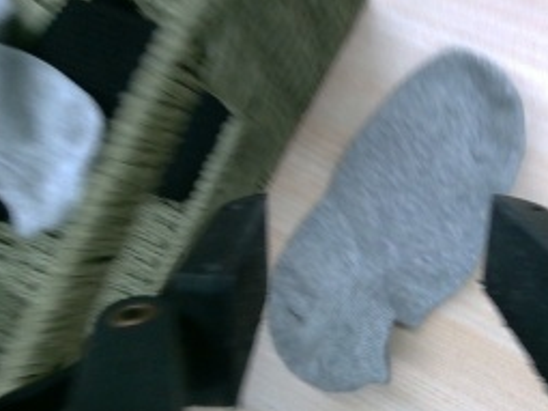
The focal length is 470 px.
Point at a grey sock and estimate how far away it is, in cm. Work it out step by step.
Pixel: (409, 235)
Edges: (303, 380), (500, 69)
Size in pixels = √((500 - 303)² + (380 - 69)²) = 368 px
Actual size ≈ 15.8 cm
Depth = focal length · actual size / size in pixels = 470 · 15.8 / 368 = 20.2 cm
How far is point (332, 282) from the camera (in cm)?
20.2
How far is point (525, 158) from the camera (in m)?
0.21
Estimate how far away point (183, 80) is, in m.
0.11
